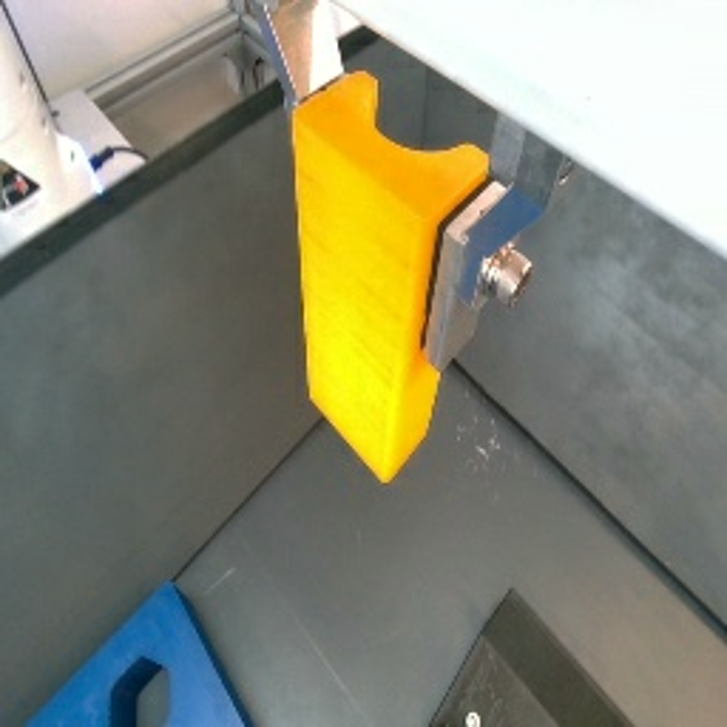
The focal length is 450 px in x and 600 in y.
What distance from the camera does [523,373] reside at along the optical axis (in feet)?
1.457

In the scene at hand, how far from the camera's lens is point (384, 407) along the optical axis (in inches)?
6.15

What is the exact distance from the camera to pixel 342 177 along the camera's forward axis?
0.414 feet

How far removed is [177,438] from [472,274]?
1.046 ft

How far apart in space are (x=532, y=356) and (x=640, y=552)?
16.5 centimetres

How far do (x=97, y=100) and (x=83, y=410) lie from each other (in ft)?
1.786

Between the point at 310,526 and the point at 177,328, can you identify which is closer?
the point at 177,328

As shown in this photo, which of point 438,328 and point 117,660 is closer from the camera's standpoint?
point 438,328

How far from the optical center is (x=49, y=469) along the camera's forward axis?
1.050 feet

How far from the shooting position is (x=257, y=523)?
1.333ft

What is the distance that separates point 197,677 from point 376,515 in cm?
17.8

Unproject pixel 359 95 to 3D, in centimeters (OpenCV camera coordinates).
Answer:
(0.1, -6.2, 13.5)

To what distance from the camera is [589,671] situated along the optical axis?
1.193ft

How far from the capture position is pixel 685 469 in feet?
1.254

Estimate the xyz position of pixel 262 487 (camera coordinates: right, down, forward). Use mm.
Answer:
(-88, 86, 421)

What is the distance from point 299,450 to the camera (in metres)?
0.439

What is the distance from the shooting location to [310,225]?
5.74 inches

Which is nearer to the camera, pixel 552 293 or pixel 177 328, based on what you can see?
pixel 177 328

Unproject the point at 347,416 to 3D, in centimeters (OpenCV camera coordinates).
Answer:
(-0.3, 1.5, 18.0)

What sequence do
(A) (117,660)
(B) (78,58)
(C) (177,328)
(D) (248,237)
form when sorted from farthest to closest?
1. (B) (78,58)
2. (D) (248,237)
3. (C) (177,328)
4. (A) (117,660)

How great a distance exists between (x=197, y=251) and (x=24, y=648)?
0.836ft

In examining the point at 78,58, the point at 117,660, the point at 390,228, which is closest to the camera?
the point at 390,228

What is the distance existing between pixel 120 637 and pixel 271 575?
0.391 ft
